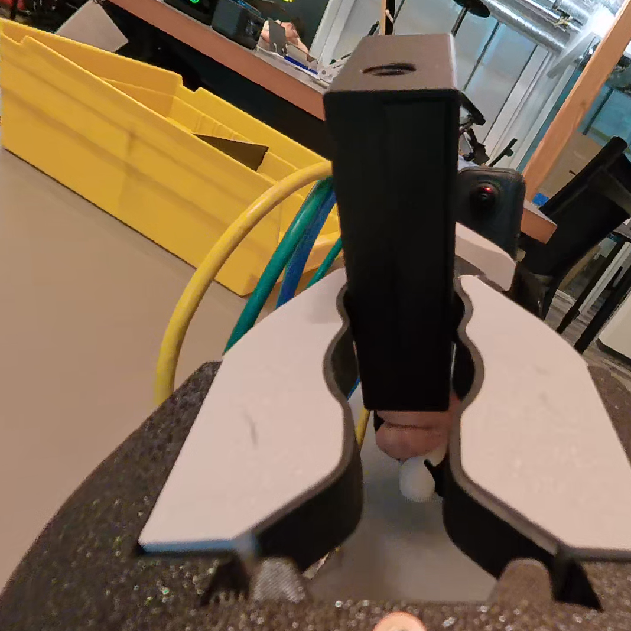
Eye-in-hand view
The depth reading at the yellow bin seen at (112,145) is forty-three centimetres.
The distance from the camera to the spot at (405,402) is thirteen centimetres.
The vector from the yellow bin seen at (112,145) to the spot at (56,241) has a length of ten centimetres.
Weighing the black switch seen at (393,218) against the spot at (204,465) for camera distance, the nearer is the spot at (204,465).
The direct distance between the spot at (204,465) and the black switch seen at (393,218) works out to six centimetres.
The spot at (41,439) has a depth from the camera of twenty-four centimetres.
